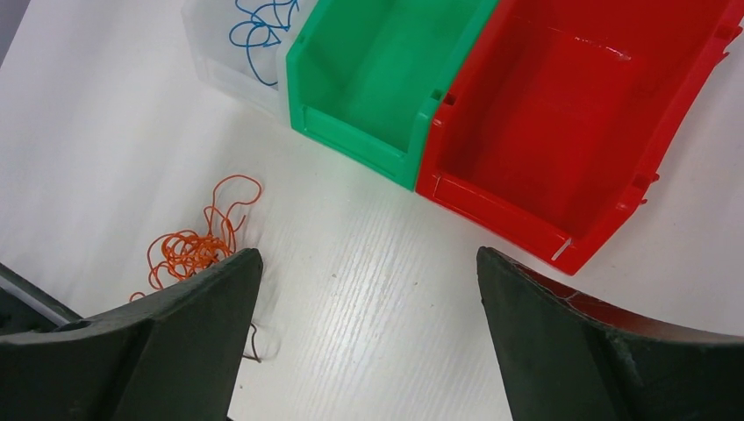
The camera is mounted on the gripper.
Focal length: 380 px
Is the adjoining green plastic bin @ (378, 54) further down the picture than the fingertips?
Nope

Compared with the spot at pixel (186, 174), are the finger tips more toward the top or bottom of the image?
Bottom

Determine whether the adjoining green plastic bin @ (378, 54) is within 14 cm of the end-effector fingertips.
Nope

